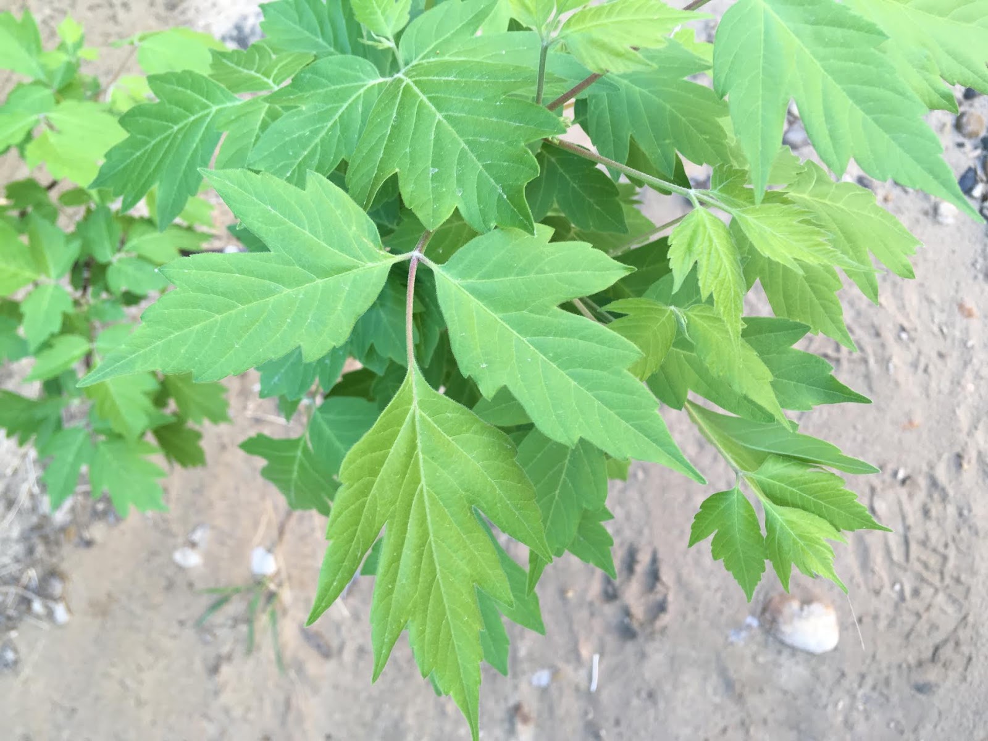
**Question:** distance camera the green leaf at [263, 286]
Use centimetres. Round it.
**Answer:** 23 cm

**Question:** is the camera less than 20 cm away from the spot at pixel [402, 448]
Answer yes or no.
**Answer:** No

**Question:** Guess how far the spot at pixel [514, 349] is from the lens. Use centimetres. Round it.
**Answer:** 23 cm

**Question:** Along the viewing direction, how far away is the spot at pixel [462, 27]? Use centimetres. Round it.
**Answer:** 24 cm

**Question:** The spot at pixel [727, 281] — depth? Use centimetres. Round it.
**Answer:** 23 cm

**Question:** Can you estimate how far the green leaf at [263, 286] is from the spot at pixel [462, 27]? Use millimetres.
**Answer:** 91 mm

